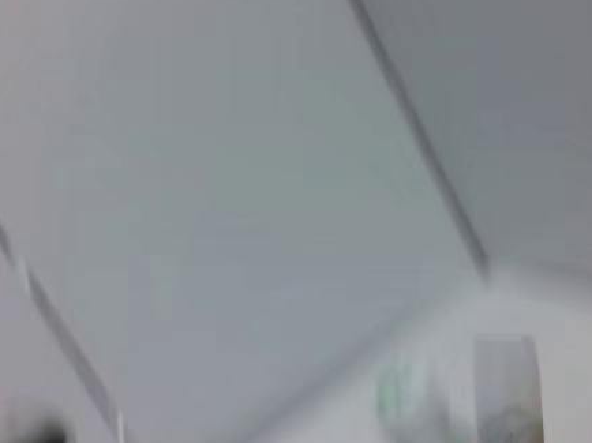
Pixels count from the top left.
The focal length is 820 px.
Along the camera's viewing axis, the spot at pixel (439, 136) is 93.7 centimeters out.
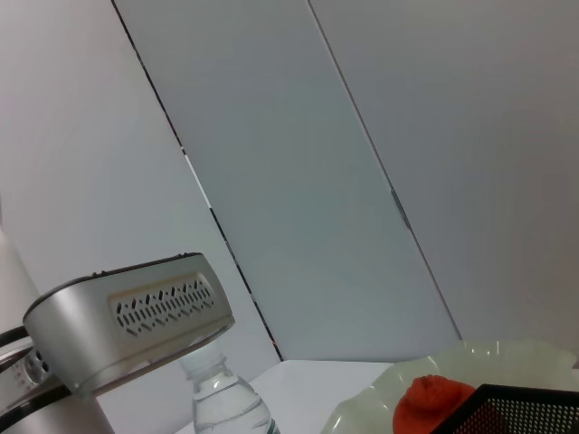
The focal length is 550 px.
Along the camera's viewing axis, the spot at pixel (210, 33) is 74.9 centimeters out.
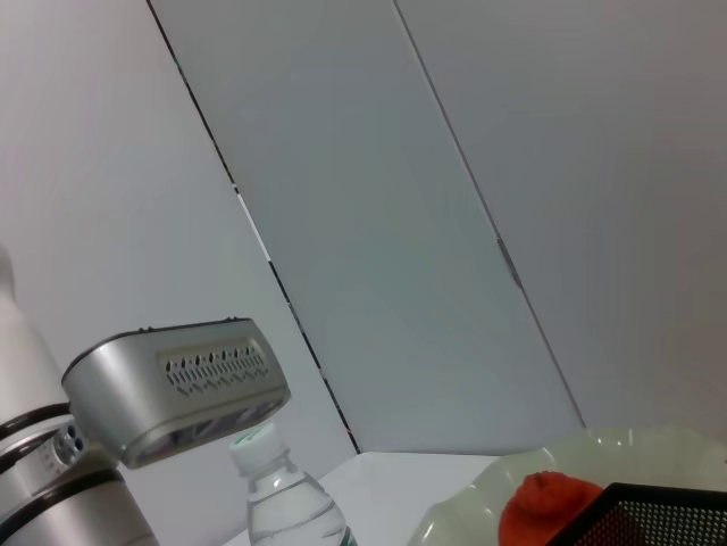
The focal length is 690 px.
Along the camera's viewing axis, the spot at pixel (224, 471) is 87.3 centimeters out.
